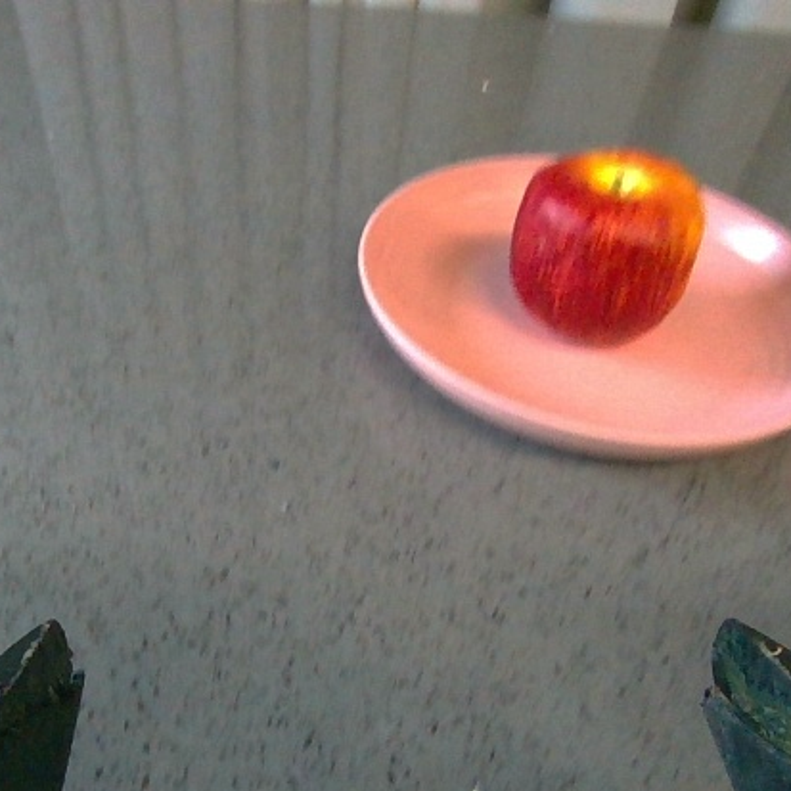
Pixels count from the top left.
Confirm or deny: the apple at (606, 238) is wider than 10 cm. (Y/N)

N

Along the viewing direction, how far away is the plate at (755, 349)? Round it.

approx. 31 cm

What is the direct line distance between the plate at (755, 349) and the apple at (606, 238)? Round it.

approx. 9 cm

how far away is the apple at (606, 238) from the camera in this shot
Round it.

approx. 27 cm

